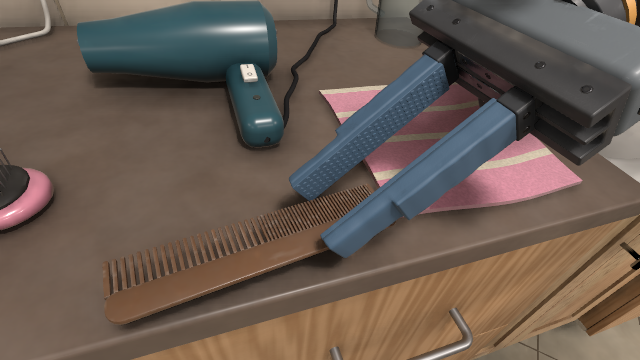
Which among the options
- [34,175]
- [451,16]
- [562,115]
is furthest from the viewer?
[34,175]

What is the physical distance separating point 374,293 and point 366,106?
14.8 cm

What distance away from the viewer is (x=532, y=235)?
27.8 centimetres

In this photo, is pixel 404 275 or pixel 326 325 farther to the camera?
pixel 326 325

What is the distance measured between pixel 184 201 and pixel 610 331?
1.501 metres

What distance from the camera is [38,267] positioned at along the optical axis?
0.213m

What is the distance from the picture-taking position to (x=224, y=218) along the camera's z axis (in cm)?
25.4

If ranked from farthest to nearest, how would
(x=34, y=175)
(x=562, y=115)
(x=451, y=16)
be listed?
(x=34, y=175) > (x=451, y=16) > (x=562, y=115)

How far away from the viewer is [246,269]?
19.1cm

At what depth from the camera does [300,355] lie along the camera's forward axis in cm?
31.2

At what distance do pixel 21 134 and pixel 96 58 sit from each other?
96 mm

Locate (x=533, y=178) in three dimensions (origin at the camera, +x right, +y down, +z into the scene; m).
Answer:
(0.197, -0.001, 0.312)

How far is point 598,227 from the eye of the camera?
34.0 centimetres

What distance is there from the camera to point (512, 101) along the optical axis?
0.559 feet

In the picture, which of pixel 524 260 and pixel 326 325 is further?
pixel 524 260

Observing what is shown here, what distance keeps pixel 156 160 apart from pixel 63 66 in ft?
0.726

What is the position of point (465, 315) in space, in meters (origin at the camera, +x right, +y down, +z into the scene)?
(0.174, 0.162, 0.404)

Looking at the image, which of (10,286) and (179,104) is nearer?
(10,286)

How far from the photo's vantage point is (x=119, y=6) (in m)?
0.486

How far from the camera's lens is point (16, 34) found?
1.459 feet

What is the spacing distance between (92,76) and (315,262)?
0.345 metres

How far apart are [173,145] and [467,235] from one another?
26.4cm

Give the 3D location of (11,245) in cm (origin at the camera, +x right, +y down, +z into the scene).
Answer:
(-20.3, 4.3, 22.2)
